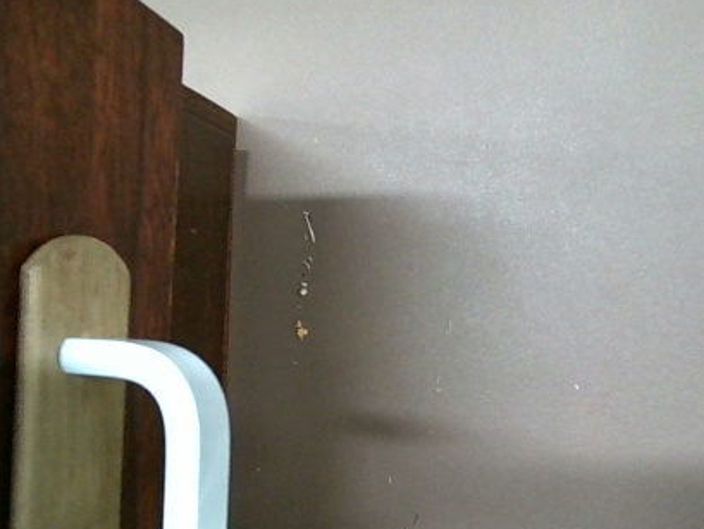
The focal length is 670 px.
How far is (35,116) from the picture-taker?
15.8cm

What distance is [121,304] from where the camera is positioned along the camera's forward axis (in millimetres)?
171

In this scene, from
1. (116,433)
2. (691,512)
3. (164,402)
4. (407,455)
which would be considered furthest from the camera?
(407,455)

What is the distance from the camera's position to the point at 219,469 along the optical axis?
5.40 inches

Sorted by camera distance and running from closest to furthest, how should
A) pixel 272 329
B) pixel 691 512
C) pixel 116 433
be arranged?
pixel 116 433 → pixel 691 512 → pixel 272 329

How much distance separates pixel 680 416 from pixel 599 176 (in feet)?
0.311

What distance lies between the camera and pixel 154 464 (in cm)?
18.3

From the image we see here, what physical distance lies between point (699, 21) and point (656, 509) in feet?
0.594

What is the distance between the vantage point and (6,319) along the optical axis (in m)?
0.148

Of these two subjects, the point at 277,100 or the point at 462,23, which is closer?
the point at 462,23

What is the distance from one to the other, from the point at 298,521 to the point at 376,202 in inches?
5.51

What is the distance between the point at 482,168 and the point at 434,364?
8.1cm

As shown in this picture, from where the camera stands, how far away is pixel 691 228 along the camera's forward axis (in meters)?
0.235

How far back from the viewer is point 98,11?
177 mm

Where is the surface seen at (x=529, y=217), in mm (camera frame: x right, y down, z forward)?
(69, -18, 257)

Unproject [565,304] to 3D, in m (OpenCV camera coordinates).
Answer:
(0.082, 0.015, 0.249)

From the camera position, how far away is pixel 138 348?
0.475ft

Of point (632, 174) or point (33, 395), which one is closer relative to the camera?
point (33, 395)

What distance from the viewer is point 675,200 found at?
23.7 centimetres

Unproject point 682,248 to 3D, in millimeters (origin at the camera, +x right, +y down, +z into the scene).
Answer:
(122, -6, 235)

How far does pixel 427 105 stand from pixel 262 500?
18.2cm

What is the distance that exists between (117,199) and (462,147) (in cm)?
14.1

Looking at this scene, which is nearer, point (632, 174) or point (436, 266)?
point (632, 174)
